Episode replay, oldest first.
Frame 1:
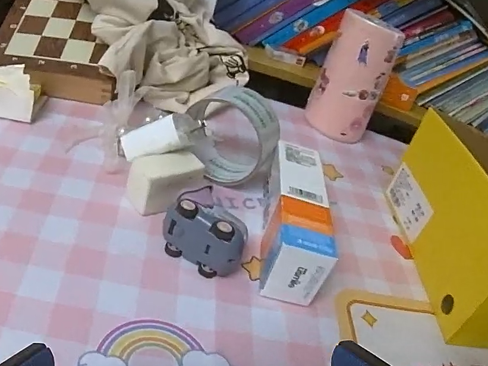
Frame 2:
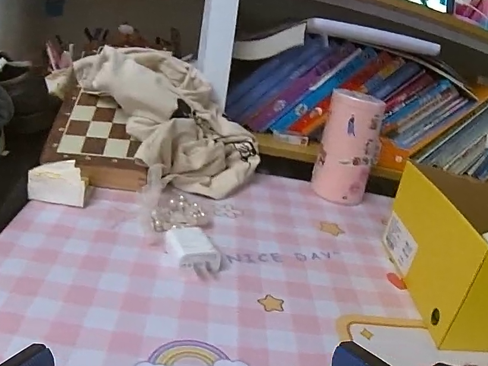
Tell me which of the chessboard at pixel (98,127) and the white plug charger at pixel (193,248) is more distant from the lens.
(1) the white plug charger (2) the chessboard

(2)

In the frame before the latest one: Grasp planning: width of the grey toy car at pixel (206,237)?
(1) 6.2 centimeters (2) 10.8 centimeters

(1)

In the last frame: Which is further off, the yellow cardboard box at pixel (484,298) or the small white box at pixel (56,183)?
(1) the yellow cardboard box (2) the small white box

(2)

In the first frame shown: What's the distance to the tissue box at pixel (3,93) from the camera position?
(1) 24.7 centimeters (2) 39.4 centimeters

(2)

